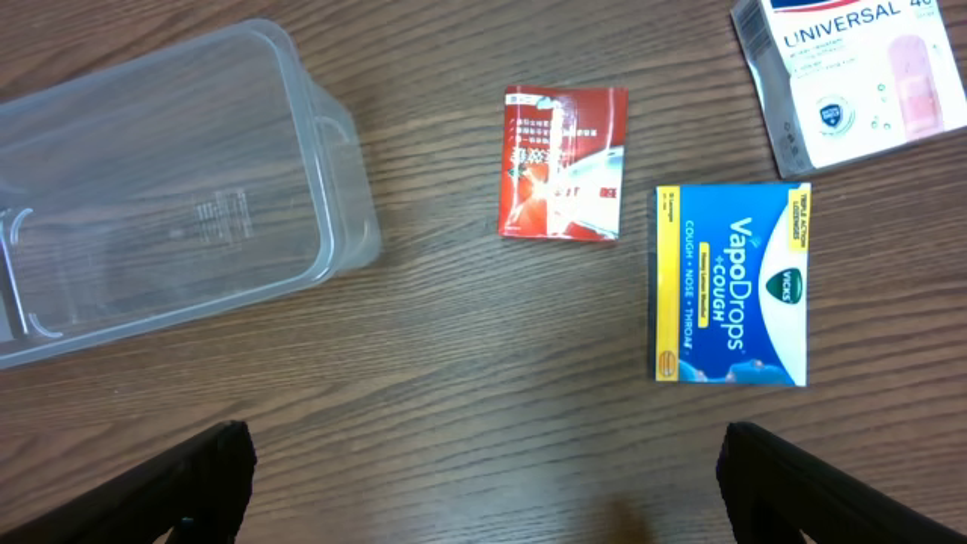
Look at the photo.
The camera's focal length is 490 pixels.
The straight-line distance between the gripper tips and the red box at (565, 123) is 9 inches.
The straight-line distance between the gripper tips and the container at (186, 201) is 14 inches.
